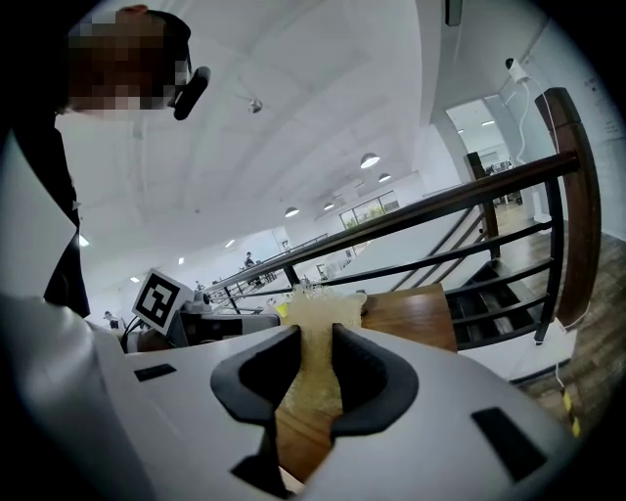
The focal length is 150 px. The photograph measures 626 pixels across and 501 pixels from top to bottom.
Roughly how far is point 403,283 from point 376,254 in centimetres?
61.6

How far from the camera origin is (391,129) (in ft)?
10.885

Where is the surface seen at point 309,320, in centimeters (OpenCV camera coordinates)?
(-0.5, 5.2, 10.4)

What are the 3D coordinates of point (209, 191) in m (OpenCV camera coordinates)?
(-3.181, -1.777, 3.715)

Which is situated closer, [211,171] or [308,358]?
[308,358]

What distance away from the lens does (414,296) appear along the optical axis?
0.449 meters

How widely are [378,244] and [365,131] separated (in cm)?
355.3

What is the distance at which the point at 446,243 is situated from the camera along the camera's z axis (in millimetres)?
1600

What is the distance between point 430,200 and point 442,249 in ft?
5.823

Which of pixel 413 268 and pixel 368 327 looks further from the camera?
pixel 413 268

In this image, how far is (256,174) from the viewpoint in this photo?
4126mm

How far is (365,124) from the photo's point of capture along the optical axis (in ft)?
10.660

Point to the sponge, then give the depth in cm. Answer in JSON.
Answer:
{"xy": [318, 363], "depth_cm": 9.7}

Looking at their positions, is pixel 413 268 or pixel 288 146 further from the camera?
pixel 288 146

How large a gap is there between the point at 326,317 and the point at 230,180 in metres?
4.989

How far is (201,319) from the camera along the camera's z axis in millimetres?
143

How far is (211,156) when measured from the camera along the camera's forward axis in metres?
2.679

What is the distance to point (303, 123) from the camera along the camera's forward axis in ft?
9.551
